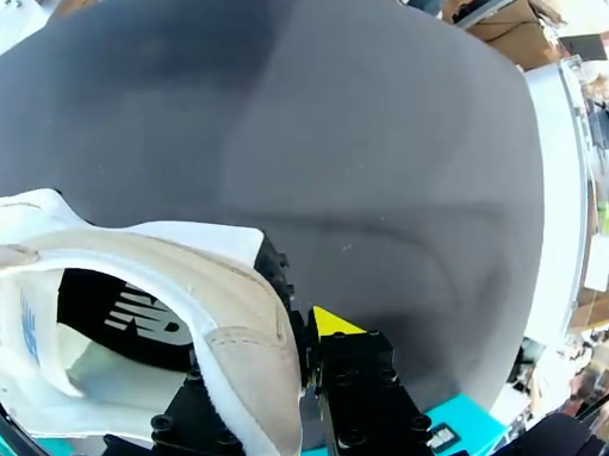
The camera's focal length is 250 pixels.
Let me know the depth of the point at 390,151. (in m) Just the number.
0.243
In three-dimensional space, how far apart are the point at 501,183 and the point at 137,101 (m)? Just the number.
0.479
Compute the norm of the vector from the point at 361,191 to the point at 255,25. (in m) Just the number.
0.206
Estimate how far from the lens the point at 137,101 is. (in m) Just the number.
0.177
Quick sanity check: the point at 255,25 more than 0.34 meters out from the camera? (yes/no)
no
